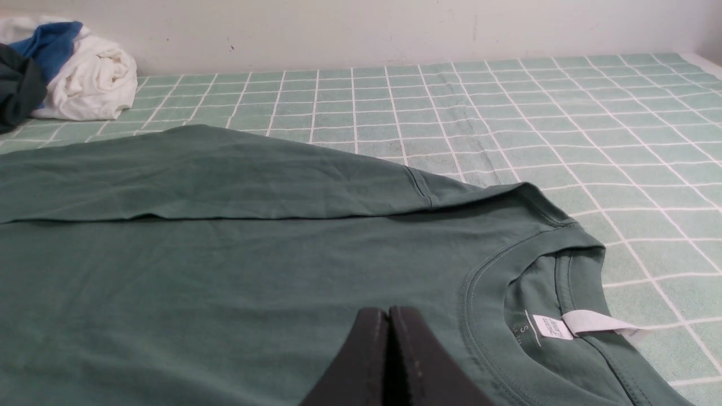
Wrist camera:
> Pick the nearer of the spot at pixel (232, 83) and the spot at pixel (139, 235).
The spot at pixel (139, 235)
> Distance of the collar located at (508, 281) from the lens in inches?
14.0 inches
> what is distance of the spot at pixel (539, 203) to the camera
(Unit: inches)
17.0 inches
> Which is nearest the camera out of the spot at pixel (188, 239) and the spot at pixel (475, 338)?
The spot at pixel (475, 338)
